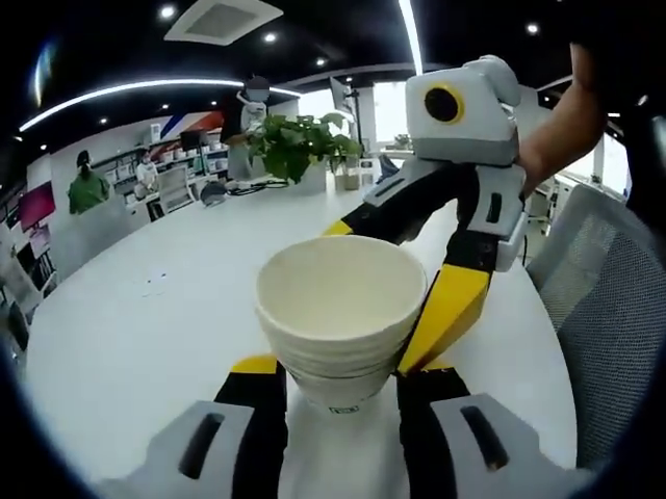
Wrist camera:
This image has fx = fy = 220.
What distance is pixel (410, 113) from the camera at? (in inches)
5.0 inches
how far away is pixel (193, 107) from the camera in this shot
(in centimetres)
390.8 centimetres
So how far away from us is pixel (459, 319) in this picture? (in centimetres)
7.2 centimetres
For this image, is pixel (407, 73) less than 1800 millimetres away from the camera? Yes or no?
No
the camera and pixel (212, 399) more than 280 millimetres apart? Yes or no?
No
